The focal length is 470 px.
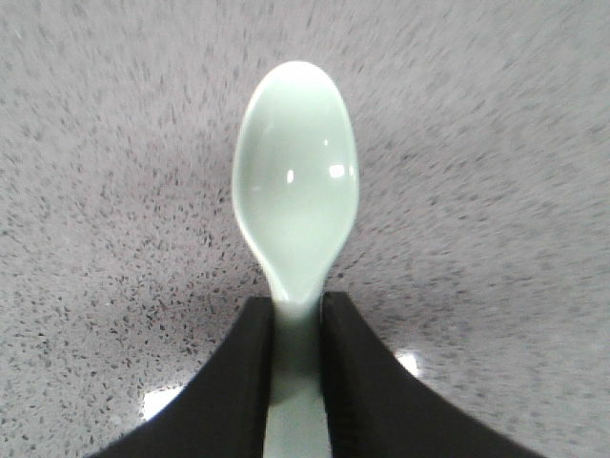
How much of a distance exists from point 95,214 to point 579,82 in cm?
26.2

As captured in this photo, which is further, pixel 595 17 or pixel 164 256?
pixel 595 17

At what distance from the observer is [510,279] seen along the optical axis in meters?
0.237

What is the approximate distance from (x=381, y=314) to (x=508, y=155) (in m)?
0.106

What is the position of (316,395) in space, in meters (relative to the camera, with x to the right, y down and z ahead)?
(0.007, 0.050, 0.127)

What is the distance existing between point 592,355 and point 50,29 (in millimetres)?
322

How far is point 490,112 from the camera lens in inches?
9.92

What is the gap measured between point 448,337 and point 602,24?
0.190m

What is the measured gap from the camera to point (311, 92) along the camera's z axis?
0.450 ft

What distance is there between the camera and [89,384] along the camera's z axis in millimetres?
227

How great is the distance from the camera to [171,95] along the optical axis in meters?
0.251

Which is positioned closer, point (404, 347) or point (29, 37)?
point (404, 347)

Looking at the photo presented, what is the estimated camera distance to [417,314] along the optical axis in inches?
9.21

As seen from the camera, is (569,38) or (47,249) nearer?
(47,249)

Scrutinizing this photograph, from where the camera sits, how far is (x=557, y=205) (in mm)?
244

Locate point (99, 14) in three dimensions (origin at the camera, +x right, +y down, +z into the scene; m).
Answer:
(-0.104, -0.105, 0.258)

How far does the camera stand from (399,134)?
25.0 centimetres

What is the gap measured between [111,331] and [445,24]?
23.5 cm

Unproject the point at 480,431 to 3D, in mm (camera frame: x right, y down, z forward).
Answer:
(25, 30, 64)

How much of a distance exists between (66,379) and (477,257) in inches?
8.18

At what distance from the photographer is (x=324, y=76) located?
0.148m
